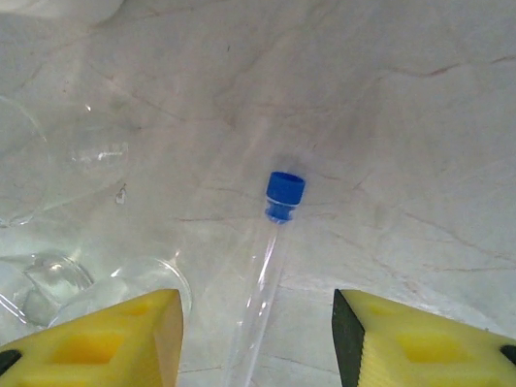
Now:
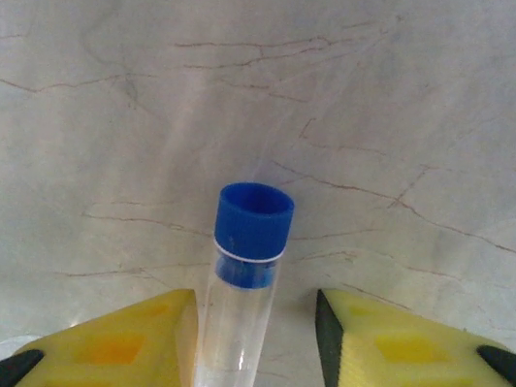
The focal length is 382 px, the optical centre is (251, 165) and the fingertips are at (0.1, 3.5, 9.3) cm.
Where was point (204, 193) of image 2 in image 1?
[262, 176]
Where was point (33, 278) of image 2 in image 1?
[161, 221]
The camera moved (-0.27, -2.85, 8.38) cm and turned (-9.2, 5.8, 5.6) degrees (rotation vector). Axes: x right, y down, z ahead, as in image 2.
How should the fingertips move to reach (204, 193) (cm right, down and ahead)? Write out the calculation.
In image 1: (262, 176)
Lens distortion: small
Corrected for the turn = (262, 176) rotated by (9.2, -5.8, -5.6) degrees = (221, 115)
Disparity in y = 115 − 193 = -78 px
Pixels from centre = 115 − 165 = -50 px
Depth = (focal length × move down − pixels from centre × move ahead) ÷ disparity = (382 × (-2.85) − (-50) × 8.38) ÷ (-78) = (-1088.7 − (-419)) ÷ (-78) = -669.7 ÷ (-78) = 8.6 cm
Right of the camera = (x − centre x) × depth ÷ focal length = (204 − 251) × 8.6 ÷ 382 = -1.1 cm
Down from the camera = (y − centre y) × depth ÷ focal length = (193 − 165) × 8.6 ÷ 382 = 0.6 cm
From the fingertips = (right, down, depth) − fingertips = (-1.1, 0.6, 8.6) − (0.1, 3.5, 9.3) = (-1.2, -2.9, -0.7) cm
Would closing now pinch that exact spot? no
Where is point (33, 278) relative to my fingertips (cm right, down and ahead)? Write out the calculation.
In image 1: (161, 221)
Lens distortion: small
Corrected for the turn = (161, 221) rotated by (9.2, -5.8, -5.6) degrees = (124, 171)
Disparity in y = 171 − 278 = -107 px
Pixels from centre = 171 − 165 = 6 px
Depth = (focal length × move down − pixels from centre × move ahead) ÷ disparity = (382 × (-2.85) − 6 × 8.38) ÷ (-107) = (-1088.7 − 50.28) ÷ (-107) = -1138.98 ÷ (-107) = 10.6 cm
Right of the camera = (x − centre x) × depth ÷ focal length = (33 − 251) × 10.6 ÷ 382 = -6.0 cm
Down from the camera = (y − centre y) × depth ÷ focal length = (278 − 165) × 10.6 ÷ 382 = 3.1 cm
From the fingertips = (right, down, depth) − fingertips = (-6.0, 3.1, 10.6) − (0.1, 3.5, 9.3) = (-6.1, -0.4, 1.3) cm
Would closing now pinch that exact spot? no
